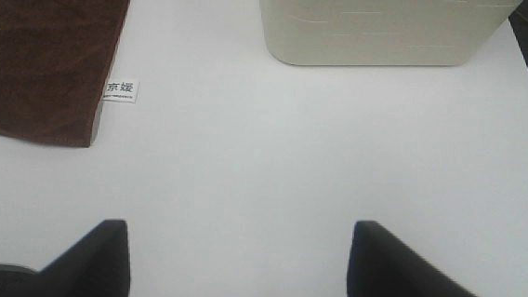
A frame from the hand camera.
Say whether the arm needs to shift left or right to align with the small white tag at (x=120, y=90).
Left, no doubt.
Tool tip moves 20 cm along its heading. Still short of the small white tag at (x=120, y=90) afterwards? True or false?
True.
